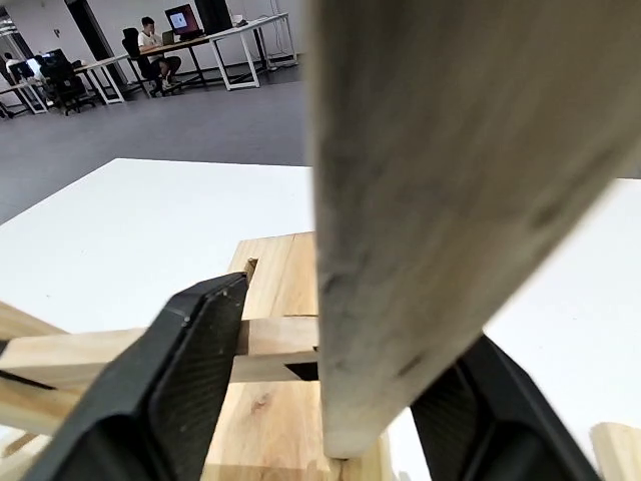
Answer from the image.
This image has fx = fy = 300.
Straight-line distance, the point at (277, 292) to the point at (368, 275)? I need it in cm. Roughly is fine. Around 16 cm.
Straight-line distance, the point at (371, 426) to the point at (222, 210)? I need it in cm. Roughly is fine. Around 41 cm.
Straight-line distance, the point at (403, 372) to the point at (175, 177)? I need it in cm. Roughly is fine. Around 62 cm.
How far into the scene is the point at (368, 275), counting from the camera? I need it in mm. The camera is 43 mm from the point at (368, 275).
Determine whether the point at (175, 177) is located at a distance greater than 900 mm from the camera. No
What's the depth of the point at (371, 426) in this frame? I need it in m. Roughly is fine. Looks like 0.09 m.
